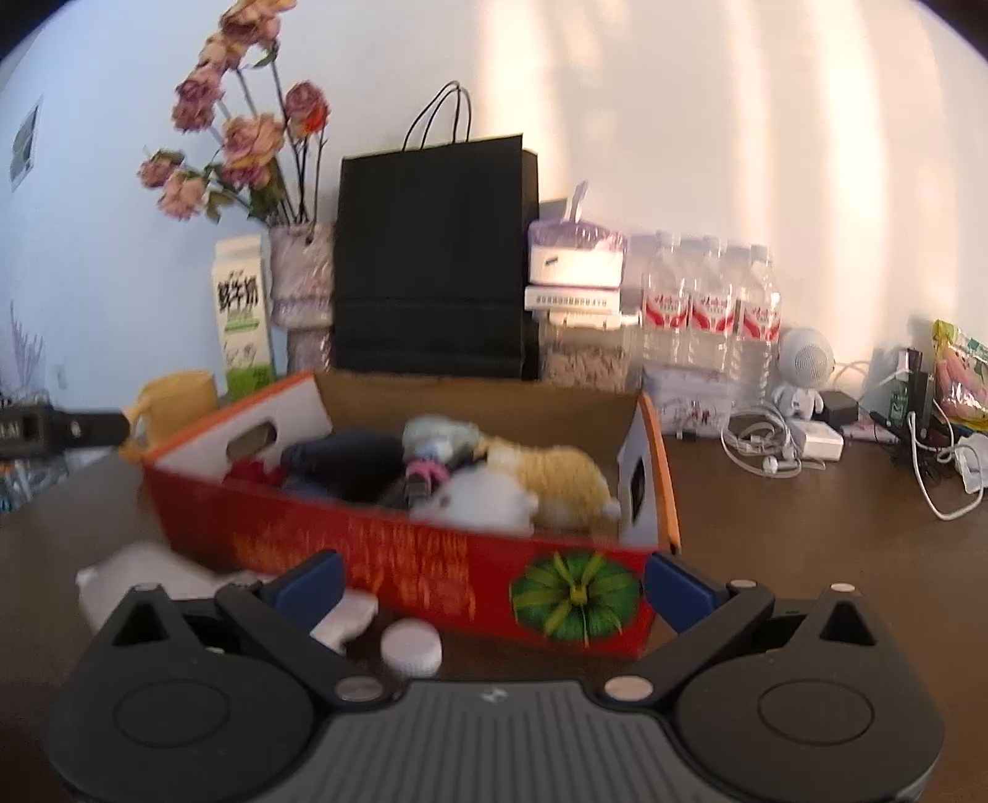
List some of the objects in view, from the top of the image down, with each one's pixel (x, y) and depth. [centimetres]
1. black paper bag: [431, 258]; 51.6 cm
2. flower vase: [301, 272]; 55.8 cm
3. clear plastic water bottle: [666, 298]; 52.5 cm
4. clear plastic water bottle: [711, 322]; 51.6 cm
5. clear plastic water bottle: [754, 344]; 51.6 cm
6. white astronaut figurine: [806, 362]; 48.5 cm
7. yellow mug: [169, 403]; 39.0 cm
8. white charging cable: [770, 439]; 45.0 cm
9. yellow plush toy: [573, 494]; 28.0 cm
10. white plush toy: [479, 498]; 23.8 cm
11. red cardboard box: [579, 593]; 19.6 cm
12. white bottle cap: [410, 648]; 20.4 cm

